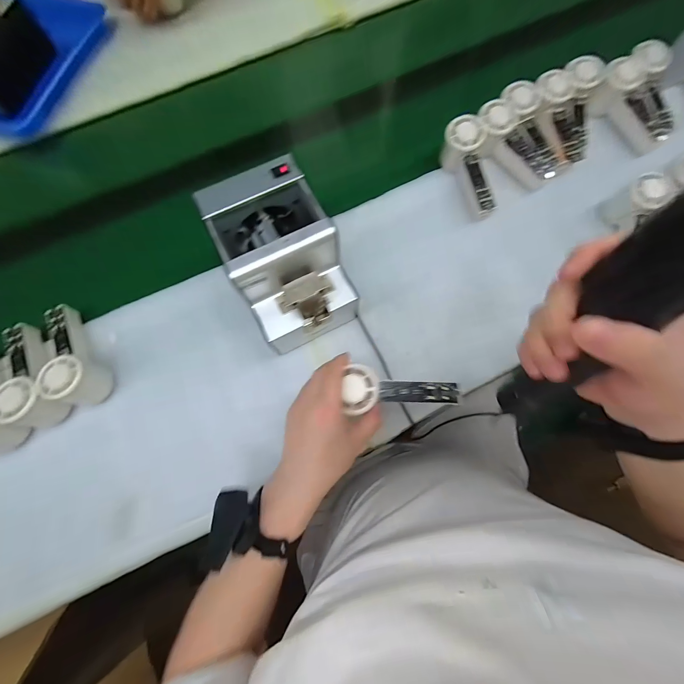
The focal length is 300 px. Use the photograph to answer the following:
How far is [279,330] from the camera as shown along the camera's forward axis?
36.0 centimetres

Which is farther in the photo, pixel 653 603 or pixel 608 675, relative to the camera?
pixel 653 603

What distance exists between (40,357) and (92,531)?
25.2 cm

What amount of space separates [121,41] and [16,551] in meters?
0.903

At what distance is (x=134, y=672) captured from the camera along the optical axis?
0.395 meters

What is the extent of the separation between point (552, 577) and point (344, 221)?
0.471 metres

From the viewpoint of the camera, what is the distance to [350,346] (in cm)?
43.6

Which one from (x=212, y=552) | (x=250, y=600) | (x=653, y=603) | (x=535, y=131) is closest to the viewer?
(x=653, y=603)

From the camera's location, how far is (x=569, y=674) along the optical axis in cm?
15.9

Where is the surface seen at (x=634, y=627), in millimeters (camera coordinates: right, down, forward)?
(168, 164, 170)

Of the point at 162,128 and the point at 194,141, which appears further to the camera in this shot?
the point at 194,141

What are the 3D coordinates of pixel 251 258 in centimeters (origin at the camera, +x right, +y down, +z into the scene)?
(-9.6, -8.9, 31.4)

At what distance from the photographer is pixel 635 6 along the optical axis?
717 mm

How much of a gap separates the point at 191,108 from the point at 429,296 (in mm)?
725

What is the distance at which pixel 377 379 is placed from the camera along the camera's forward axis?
1.358ft

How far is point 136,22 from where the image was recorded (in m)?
0.607

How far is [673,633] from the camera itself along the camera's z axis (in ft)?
0.538

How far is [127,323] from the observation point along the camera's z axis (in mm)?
431

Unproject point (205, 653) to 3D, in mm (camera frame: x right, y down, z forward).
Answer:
(-134, 305, 290)

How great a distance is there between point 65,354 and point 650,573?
24.48 inches

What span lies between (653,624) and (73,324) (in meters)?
0.653

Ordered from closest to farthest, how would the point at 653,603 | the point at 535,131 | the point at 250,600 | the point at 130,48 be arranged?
the point at 653,603
the point at 250,600
the point at 535,131
the point at 130,48

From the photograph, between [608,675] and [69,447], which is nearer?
[608,675]
